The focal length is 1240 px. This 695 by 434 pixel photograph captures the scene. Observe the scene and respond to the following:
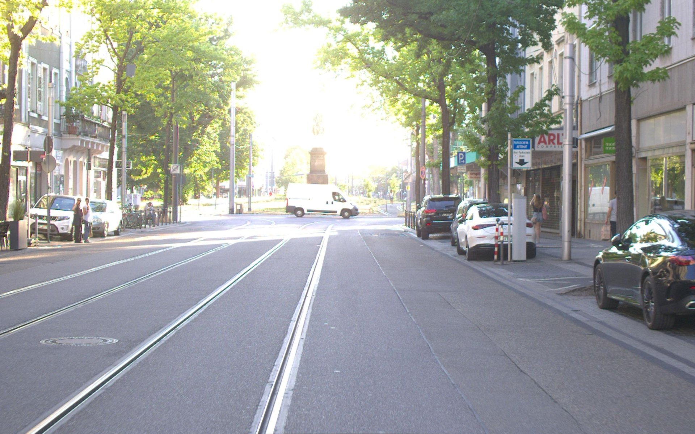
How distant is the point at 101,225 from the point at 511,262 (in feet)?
58.8

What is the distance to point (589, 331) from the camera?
15138 mm

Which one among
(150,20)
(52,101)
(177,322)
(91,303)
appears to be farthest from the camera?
(52,101)

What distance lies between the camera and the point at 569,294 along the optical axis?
20.8 meters

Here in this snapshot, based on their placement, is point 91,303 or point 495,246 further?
point 495,246

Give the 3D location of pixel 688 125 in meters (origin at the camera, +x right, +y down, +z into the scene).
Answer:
(9.10, -2.30, 32.84)

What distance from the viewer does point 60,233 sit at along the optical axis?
1619 inches

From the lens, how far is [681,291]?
47.0ft

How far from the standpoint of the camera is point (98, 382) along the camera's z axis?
10.1m

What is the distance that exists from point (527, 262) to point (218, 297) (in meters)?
13.6

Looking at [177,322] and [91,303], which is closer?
[177,322]

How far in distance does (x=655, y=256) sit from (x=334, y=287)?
678 centimetres

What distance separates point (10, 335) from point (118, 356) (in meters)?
2.29

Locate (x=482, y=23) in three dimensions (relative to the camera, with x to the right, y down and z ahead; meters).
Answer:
(3.97, -5.44, 35.96)

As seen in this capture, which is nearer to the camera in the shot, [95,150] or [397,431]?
[397,431]

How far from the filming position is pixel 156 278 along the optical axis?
22.8 meters

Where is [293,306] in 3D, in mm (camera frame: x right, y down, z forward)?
(-728, 1312, 17391)

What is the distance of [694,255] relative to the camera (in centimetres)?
1458

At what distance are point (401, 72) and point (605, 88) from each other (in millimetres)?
13941

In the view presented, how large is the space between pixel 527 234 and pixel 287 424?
23.1m

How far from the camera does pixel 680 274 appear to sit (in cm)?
1430

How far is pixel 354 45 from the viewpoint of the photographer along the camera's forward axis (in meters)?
57.9

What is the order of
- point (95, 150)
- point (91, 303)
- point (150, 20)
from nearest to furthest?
point (91, 303), point (150, 20), point (95, 150)
